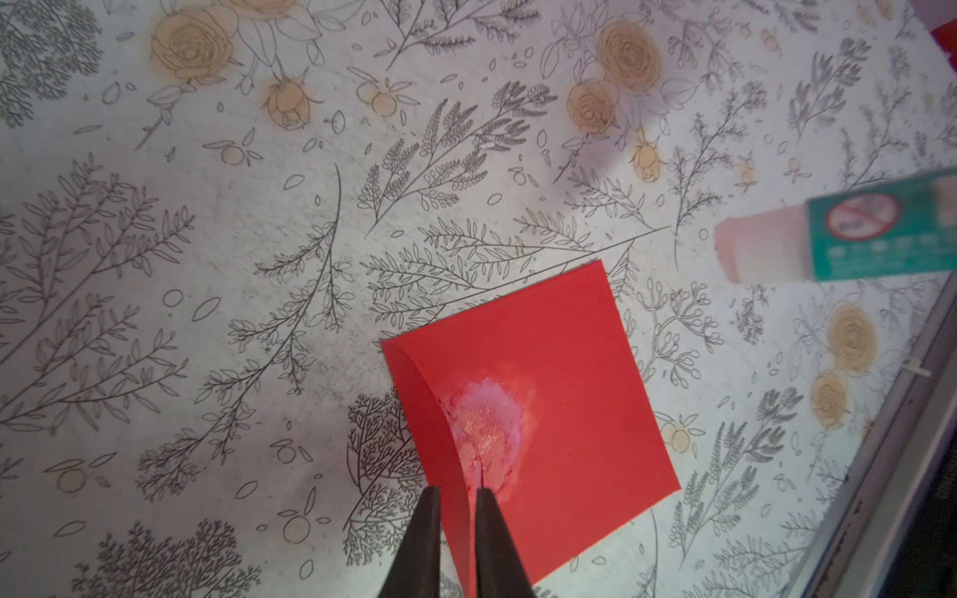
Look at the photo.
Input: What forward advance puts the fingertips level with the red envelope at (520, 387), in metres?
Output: 0.049 metres
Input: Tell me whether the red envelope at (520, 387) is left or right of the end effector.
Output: Right
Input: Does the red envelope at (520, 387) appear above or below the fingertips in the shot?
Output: Above
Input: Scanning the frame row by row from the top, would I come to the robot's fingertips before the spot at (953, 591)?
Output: Yes
